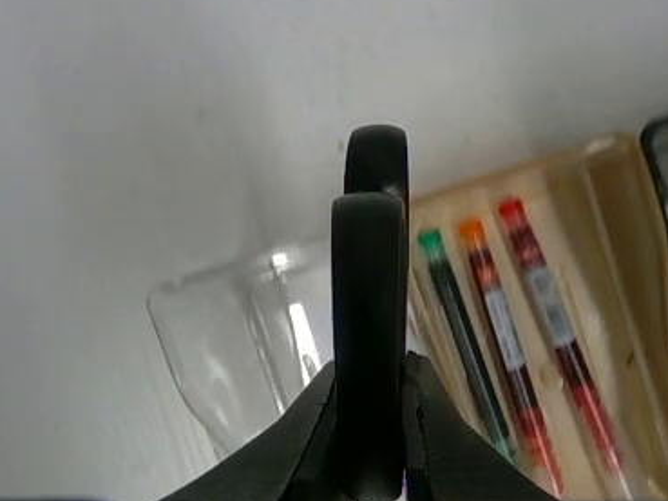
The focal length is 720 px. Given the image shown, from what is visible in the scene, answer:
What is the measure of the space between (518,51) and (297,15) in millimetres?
86

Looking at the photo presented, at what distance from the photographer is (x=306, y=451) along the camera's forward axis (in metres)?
0.094

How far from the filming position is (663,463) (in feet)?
0.867

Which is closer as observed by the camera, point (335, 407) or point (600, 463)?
point (335, 407)

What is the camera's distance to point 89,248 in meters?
0.297

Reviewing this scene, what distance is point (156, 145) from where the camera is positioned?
291mm

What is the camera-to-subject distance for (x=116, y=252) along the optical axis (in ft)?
0.969

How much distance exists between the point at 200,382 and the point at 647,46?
0.718 ft

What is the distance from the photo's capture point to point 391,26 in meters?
0.277

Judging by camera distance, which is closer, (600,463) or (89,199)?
(600,463)

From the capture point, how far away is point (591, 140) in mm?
268

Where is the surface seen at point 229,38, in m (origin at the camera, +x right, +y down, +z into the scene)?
(-0.040, -0.082, 0.285)

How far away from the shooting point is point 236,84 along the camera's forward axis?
28.6 cm

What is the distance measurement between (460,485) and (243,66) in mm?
233

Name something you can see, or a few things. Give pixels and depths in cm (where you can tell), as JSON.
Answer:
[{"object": "scissors", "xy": [368, 295], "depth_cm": 10.9}, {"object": "clear bin", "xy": [212, 335]}, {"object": "amber bin", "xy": [625, 183]}]

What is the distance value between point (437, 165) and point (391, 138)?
154 millimetres

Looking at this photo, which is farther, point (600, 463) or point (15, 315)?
point (15, 315)

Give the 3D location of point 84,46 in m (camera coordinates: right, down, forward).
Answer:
(-0.097, -0.080, 0.293)
